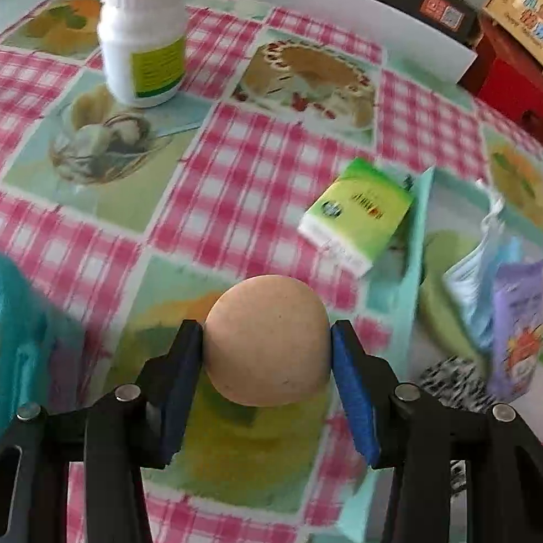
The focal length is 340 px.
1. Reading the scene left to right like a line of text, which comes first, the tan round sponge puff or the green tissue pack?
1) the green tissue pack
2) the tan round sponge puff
2
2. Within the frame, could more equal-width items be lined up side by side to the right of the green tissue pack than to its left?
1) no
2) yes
1
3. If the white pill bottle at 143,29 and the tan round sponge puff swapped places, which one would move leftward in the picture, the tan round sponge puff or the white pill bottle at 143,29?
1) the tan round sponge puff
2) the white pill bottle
1
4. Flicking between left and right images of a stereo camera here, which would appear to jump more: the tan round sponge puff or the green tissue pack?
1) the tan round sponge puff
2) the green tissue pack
1
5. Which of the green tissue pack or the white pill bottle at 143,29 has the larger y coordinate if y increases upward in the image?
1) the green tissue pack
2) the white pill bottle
2
